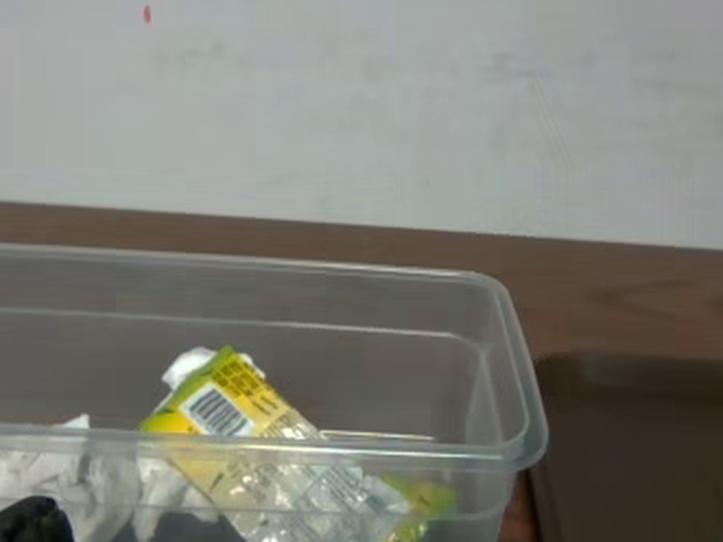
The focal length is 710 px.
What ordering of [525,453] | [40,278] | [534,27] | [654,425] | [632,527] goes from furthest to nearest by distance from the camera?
[534,27], [654,425], [40,278], [632,527], [525,453]

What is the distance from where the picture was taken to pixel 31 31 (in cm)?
58.3

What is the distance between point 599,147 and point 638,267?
0.107 m

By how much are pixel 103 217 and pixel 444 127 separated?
30.3cm

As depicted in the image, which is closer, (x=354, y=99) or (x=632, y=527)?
(x=632, y=527)

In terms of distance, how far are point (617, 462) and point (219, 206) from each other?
1.333ft

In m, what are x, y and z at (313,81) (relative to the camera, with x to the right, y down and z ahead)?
(-0.038, -0.153, 0.583)

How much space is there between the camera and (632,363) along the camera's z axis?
44.1 centimetres

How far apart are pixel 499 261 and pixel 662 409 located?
8.09 inches

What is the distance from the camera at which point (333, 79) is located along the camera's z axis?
581mm

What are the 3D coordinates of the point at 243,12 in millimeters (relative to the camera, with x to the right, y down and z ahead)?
(-91, -202, 564)

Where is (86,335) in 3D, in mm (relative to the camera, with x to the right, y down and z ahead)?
(-137, 32, 362)

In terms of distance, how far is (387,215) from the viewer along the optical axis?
631 millimetres

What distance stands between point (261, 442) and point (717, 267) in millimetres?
496

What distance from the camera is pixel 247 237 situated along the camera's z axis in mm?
609

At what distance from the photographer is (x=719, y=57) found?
551 millimetres

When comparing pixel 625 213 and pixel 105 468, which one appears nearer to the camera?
pixel 105 468

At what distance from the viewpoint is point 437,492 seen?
0.243 metres

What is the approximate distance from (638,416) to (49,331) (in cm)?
32.6

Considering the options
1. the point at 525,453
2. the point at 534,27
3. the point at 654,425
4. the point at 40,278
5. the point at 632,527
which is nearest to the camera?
the point at 525,453

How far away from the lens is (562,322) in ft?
1.636

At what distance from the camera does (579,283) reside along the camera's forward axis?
556 millimetres

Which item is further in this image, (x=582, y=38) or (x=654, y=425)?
(x=582, y=38)
